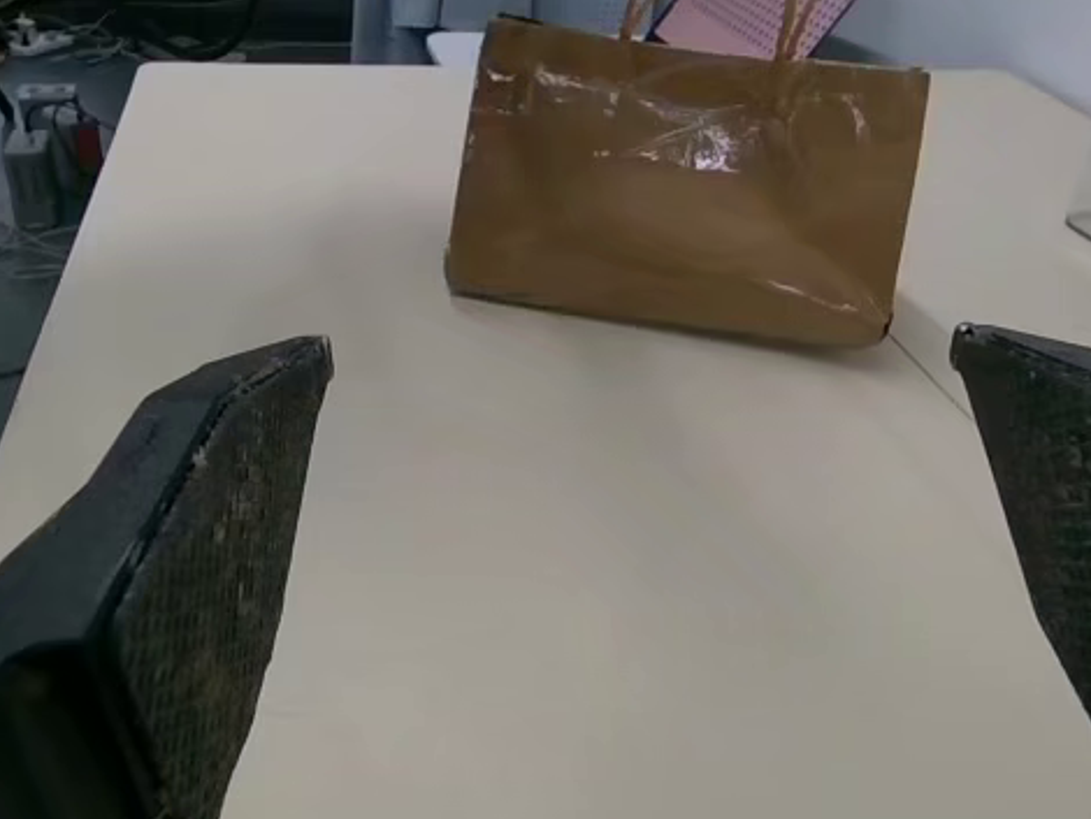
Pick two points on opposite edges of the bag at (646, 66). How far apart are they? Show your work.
True size ~ 19.6 cm
Edges: (486, 40), (924, 111)
Apparent size = sqrt((924 - 486)**2 + (111 - 40)**2) = 444 px
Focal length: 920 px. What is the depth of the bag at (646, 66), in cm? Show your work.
Depth = focal length * true size / apparent size = 920 * 19.6 / 444 = 40.6 cm
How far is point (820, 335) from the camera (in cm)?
40.5
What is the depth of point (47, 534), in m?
0.062
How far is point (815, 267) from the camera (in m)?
0.401
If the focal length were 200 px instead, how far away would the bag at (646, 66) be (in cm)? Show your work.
Depth = focal length * true size / apparent size = 200 * 19.6 / 444 = 8.8 cm
